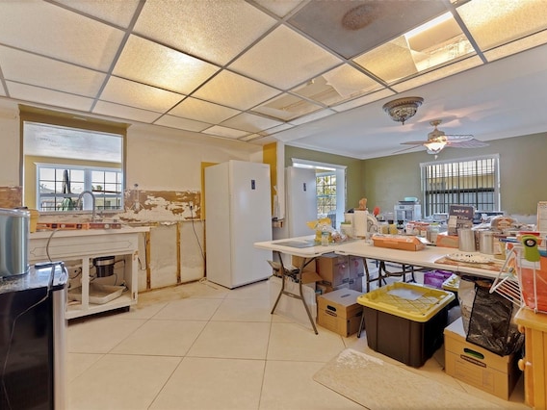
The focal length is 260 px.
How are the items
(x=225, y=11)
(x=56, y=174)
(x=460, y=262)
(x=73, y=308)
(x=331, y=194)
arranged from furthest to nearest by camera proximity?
1. (x=331, y=194)
2. (x=56, y=174)
3. (x=73, y=308)
4. (x=460, y=262)
5. (x=225, y=11)

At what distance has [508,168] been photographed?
465cm

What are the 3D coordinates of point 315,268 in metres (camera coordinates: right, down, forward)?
(0.46, 0.69, 2.89)

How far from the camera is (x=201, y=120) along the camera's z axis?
10.8 feet

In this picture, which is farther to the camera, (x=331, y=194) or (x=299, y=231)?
(x=331, y=194)

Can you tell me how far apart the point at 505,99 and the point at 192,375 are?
4272mm

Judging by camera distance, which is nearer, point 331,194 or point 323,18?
point 323,18

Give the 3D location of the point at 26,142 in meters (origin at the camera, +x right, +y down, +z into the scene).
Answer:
(-3.02, -0.76, 3.12)

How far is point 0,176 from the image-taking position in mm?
2657

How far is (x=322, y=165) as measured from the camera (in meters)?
5.56

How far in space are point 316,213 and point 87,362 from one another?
3.77 metres

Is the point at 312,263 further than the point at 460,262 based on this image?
Yes

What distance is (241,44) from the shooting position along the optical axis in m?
1.79

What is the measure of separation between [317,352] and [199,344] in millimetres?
983

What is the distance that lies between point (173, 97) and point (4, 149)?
188cm

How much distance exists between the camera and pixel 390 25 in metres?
1.65

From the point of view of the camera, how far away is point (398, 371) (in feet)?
6.04

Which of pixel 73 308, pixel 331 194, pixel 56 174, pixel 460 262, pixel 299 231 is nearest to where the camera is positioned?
pixel 460 262

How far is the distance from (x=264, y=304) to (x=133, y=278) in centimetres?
153

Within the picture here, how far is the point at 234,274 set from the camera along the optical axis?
368 cm

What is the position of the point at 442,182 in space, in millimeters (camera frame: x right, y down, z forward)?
(3569, -477, 5624)

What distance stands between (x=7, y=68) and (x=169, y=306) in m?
2.64

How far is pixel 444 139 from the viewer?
3572 millimetres
